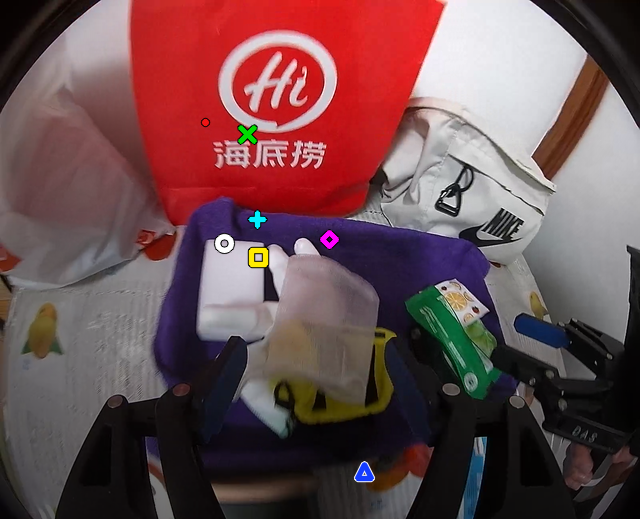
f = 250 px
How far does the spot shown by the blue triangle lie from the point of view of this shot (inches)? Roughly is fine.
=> Estimated at 6 inches.
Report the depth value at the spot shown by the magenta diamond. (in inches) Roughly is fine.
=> Its depth is about 10 inches.
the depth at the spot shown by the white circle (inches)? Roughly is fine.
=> Roughly 8 inches.
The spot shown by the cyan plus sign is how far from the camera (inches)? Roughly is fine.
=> It's about 9 inches away.
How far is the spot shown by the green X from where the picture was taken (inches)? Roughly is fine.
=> Somewhere near 7 inches.
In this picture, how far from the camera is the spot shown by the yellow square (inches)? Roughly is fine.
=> About 8 inches from the camera.
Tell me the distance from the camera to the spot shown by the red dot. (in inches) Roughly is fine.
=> Somewhere near 6 inches.
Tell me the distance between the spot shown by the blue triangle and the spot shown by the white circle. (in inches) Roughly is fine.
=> Estimated: 9 inches.
